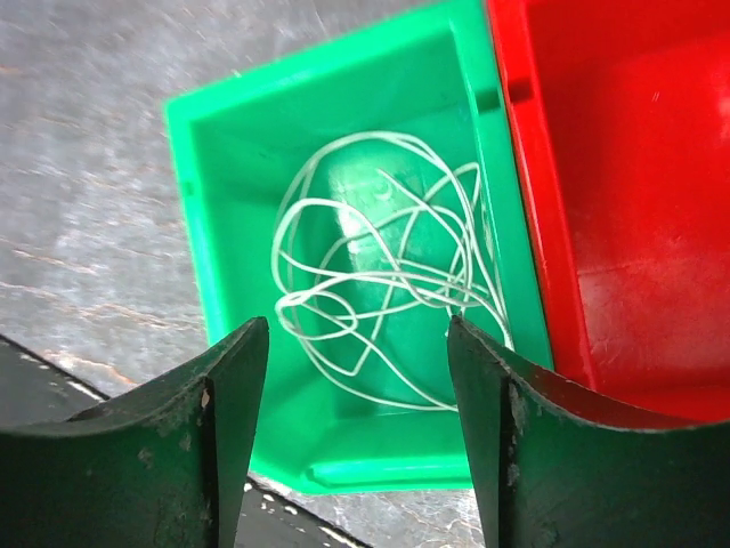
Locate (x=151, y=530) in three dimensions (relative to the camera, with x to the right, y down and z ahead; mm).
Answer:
(-34, 41, 71)

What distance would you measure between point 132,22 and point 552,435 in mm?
315

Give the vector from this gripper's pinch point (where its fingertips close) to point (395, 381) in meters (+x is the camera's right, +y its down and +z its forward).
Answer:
(0.018, 0.036, 0.076)

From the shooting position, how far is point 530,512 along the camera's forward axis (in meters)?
0.08

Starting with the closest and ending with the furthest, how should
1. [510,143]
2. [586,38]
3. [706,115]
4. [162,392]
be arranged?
[162,392] < [510,143] < [586,38] < [706,115]

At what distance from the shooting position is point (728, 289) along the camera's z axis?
0.593 feet

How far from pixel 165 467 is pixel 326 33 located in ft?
0.73

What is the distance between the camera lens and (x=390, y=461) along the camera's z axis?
0.19 m

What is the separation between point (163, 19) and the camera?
26.1cm

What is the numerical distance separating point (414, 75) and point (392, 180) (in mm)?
57

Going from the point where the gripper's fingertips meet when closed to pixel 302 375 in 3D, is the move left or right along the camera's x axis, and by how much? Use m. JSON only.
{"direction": "left", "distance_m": 0.026}

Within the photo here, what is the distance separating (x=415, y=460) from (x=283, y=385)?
64 millimetres

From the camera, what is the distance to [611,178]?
19.1 centimetres

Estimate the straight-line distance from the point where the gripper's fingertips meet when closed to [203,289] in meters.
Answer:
0.06

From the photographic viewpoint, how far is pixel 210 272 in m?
0.17

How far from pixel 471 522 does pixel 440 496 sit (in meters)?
0.02

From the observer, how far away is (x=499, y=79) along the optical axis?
0.13m

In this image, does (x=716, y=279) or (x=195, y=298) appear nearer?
(x=716, y=279)

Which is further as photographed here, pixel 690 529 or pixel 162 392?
pixel 162 392

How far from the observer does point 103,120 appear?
27.9cm

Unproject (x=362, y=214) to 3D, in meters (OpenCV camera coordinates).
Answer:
(0.000, -0.029, 0.214)

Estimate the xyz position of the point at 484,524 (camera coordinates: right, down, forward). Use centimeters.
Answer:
(3.1, 6.3, 11.1)

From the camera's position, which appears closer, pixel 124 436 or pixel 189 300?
pixel 124 436

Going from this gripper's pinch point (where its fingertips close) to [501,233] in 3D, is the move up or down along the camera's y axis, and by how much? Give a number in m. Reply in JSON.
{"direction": "up", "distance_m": 0.031}

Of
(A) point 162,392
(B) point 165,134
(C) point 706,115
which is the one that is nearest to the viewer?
(A) point 162,392

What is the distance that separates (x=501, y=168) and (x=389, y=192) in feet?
0.30

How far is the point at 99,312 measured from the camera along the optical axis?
290 millimetres
